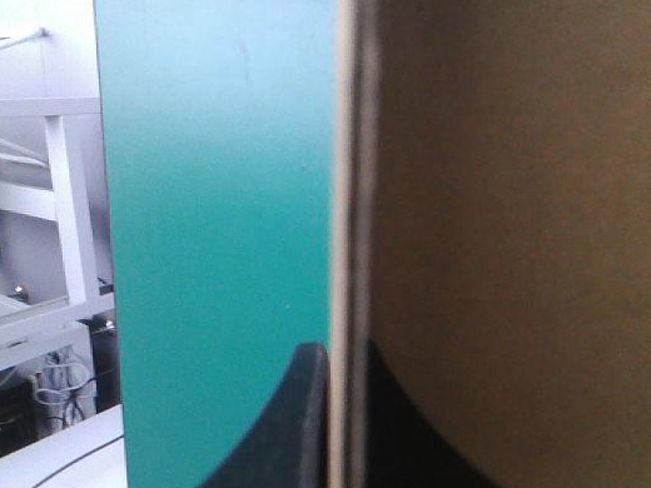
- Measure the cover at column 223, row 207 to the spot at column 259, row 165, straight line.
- about 0.040 metres
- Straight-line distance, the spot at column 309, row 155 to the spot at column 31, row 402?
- about 2.103 metres
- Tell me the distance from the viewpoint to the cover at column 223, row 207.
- about 0.342 metres
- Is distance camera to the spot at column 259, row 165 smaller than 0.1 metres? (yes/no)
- no
